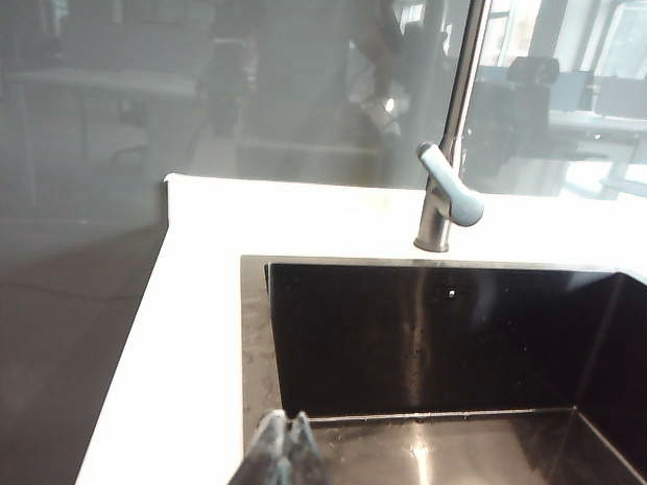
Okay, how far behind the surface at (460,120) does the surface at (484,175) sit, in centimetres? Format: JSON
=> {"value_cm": 13.5}
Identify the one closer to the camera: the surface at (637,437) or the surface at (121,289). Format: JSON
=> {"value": "surface at (637,437)"}
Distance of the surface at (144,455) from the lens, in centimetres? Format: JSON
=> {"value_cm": 25.6}
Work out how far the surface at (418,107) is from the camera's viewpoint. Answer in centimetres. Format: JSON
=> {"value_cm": 63.4}
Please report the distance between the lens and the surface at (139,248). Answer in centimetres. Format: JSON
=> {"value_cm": 64.2}
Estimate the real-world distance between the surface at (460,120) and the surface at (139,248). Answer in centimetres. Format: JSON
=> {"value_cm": 44.3}
